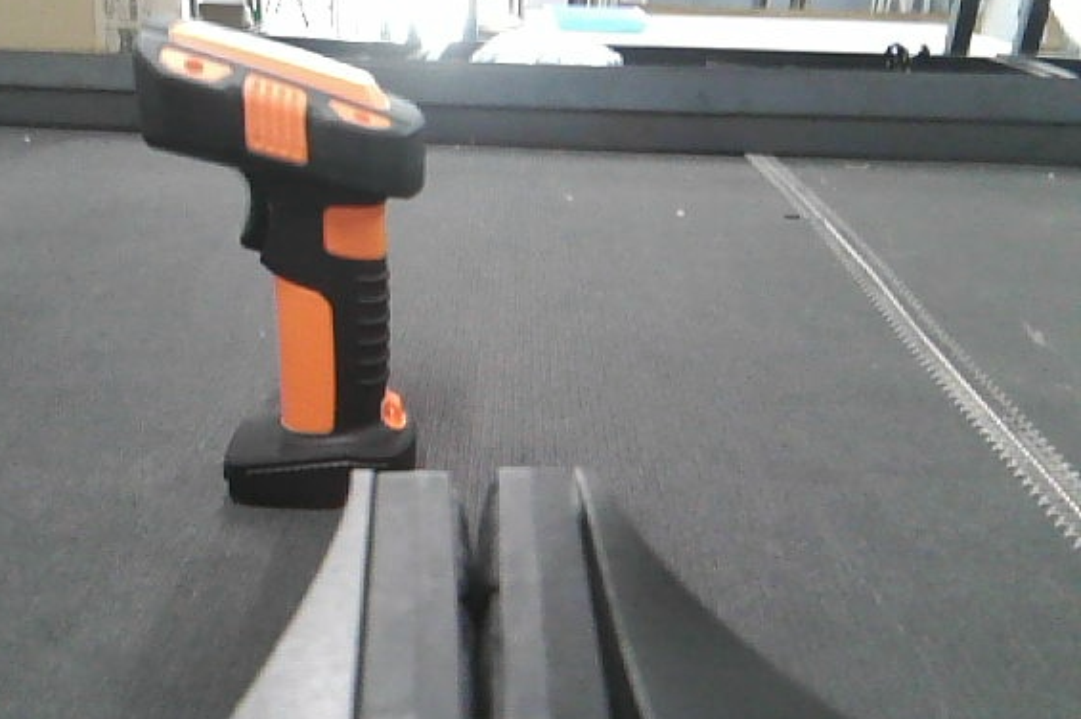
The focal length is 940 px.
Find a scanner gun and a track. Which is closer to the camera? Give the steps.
Scanner gun: at (307, 253), depth ≈ 35.0 cm
Track: at (928, 339), depth ≈ 55.7 cm
Compare the depths: 35.0 < 55.7
Closer: scanner gun
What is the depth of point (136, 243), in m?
0.683
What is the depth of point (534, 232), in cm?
72.8
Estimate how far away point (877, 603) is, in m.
0.340
